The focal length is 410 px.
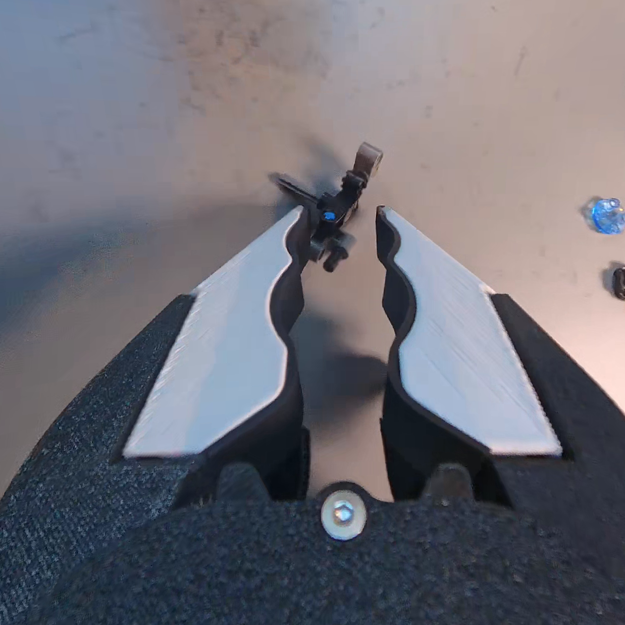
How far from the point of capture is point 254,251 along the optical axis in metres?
0.110

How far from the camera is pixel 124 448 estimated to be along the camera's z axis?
70 mm

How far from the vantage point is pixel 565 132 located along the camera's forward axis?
0.529ft

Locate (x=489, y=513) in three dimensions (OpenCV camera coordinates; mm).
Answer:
(23, 25, 54)

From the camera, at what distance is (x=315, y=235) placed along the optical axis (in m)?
0.152

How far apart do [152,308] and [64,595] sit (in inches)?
4.29

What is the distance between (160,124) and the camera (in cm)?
15.3

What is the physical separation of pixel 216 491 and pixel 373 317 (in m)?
0.097

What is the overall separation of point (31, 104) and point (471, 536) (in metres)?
0.190

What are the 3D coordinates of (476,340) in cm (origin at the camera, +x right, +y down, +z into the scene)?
(3.4, 0.5, 8.1)

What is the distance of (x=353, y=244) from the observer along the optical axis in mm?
155

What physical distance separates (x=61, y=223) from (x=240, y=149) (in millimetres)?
69

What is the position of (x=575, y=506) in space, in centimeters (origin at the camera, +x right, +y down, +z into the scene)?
(3.7, 2.6, 5.8)

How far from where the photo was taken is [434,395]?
0.239 feet

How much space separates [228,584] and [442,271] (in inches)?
2.95

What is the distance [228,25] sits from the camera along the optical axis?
0.155 metres

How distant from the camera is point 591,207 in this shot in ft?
0.529
